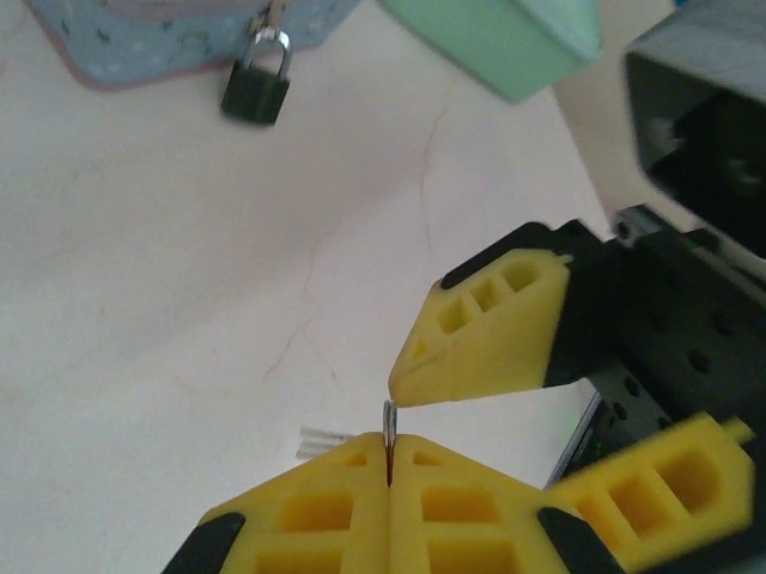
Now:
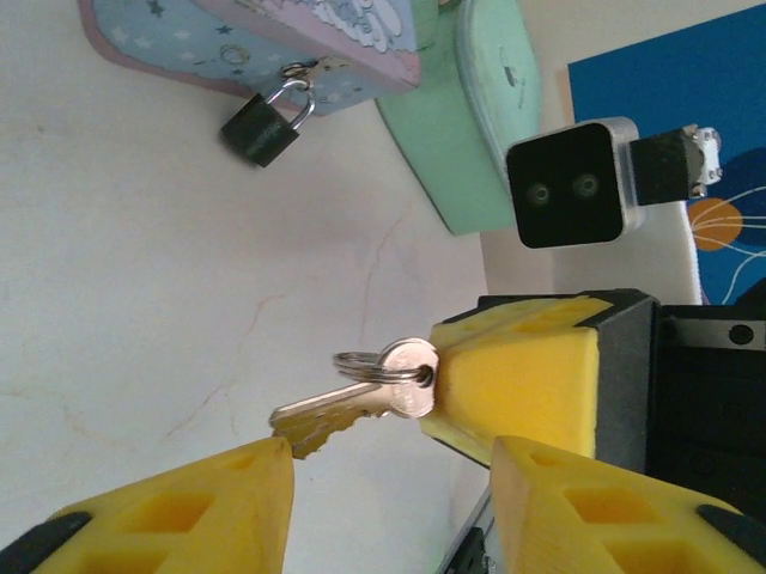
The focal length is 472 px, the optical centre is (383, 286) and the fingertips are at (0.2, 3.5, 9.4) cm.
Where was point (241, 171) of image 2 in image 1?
[255, 136]
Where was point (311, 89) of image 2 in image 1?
[281, 33]
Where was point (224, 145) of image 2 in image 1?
[231, 119]
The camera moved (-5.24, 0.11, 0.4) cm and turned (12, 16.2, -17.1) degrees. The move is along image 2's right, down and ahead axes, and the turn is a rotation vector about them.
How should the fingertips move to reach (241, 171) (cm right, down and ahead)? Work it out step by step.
Match in image 1: (255, 136)
Lens distortion: small
With the camera's turn undone = (255, 136) rotated by (-12, -16.2, 17.1) degrees = (150, 176)
Parallax in x = 150 − 241 = -91 px
Pixels from centre = 150 − 383 = -233 px
Depth = (focal length × move right − pixels from centre × move ahead) / parallax = (472 × (-5.24) − (-233) × 0.4) / (-91) = (-2473.28 − (-93.2)) / (-91) = -2380.08 / (-91) = 26.2 cm
Right of the camera = (x − centre x) × depth / focal length = (241 − 383) × 26.2 / 472 = -7.9 cm
Down from the camera = (y − centre y) × depth / focal length = (171 − 286) × 26.2 / 472 = -6.4 cm
From the fingertips = (right, down, depth) − fingertips = (-7.9, -6.4, 26.2) − (0.2, 3.5, 9.4) = (-8.1, -9.9, 16.8) cm
Between the fingers? no
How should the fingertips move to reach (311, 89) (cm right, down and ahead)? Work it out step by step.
Match in image 1: (281, 33)
Lens distortion: small
With the camera's turn undone = (281, 33) rotated by (-12, -16.2, 17.1) degrees = (215, 96)
Parallax in x = 215 − 311 = -96 px
Pixels from centre = 215 − 383 = -168 px
Depth = (focal length × move right − pixels from centre × move ahead) / parallax = (472 × (-5.24) − (-168) × 0.4) / (-96) = (-2473.28 − (-67.2)) / (-96) = -2406.08 / (-96) = 25.1 cm
Right of the camera = (x − centre x) × depth / focal length = (311 − 383) × 25.1 / 472 = -3.8 cm
Down from the camera = (y − centre y) × depth / focal length = (89 − 286) × 25.1 / 472 = -10.5 cm
From the fingertips = (right, down, depth) − fingertips = (-3.8, -10.5, 25.1) − (0.2, 3.5, 9.4) = (-4.0, -14.0, 15.7) cm
Between the fingers? no
